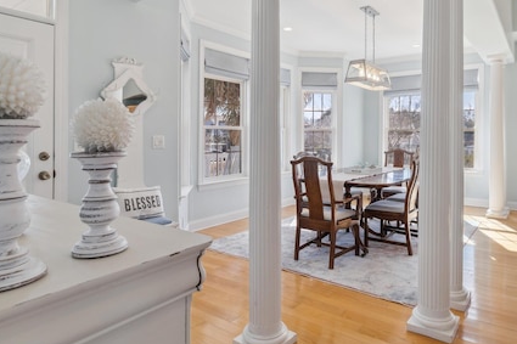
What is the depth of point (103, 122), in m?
0.79
